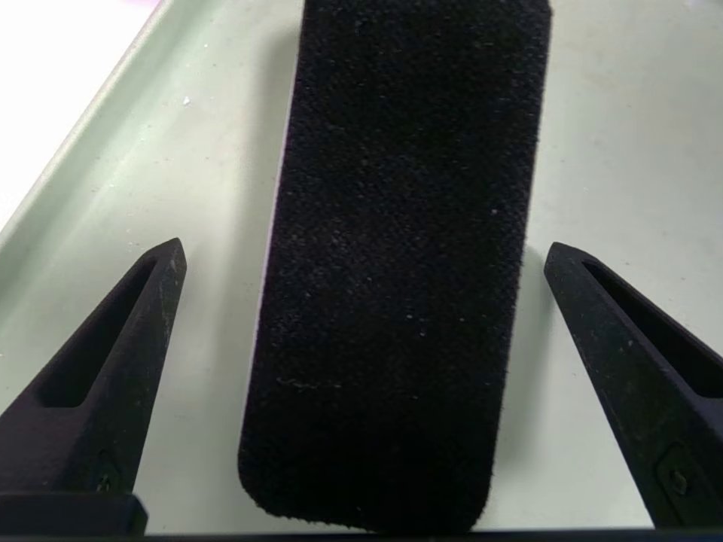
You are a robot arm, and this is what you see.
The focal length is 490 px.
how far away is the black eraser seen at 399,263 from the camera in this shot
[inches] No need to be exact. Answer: 4in
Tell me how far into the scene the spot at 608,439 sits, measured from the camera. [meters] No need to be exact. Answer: 0.14m
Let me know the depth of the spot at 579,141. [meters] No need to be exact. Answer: 0.14m
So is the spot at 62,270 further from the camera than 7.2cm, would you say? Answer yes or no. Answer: Yes
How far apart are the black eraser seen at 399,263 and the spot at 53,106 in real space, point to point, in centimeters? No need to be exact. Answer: 12cm
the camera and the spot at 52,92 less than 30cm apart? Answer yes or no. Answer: Yes
